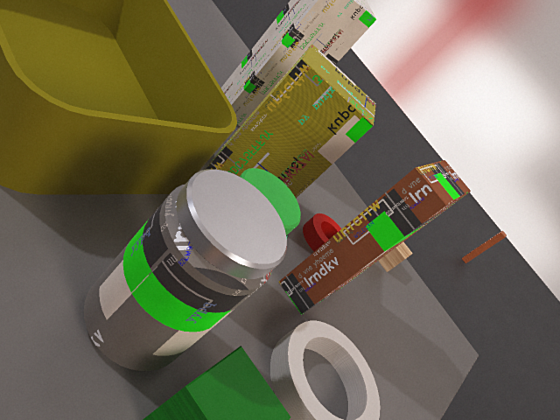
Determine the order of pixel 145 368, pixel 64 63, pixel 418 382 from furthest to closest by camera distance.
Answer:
pixel 418 382
pixel 64 63
pixel 145 368

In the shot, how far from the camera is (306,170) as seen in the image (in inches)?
20.46

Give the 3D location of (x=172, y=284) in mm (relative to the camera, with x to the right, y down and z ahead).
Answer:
(-61, 43, 285)

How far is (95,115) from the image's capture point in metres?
0.343

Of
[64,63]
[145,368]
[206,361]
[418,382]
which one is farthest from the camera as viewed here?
[418,382]

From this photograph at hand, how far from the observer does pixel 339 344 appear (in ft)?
1.540

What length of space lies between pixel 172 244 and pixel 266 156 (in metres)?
0.259

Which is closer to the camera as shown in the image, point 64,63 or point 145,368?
point 145,368

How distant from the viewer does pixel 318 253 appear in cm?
47.7

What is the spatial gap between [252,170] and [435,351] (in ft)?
1.239

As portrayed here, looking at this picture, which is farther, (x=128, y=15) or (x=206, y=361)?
(x=128, y=15)

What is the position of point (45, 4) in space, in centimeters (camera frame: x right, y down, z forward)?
(-25.1, -22.0, 53.7)

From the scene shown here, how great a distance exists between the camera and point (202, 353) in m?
0.390

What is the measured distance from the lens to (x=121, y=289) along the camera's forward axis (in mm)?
308

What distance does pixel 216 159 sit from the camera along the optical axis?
535 millimetres

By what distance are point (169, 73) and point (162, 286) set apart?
1.017 feet

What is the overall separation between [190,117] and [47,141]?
0.187 m

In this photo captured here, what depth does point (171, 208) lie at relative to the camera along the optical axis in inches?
11.36

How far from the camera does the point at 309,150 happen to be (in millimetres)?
508

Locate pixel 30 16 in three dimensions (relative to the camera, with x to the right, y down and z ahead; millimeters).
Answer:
(-253, -196, 507)

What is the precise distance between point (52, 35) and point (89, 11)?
8.9cm

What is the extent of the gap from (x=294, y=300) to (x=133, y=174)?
0.199m
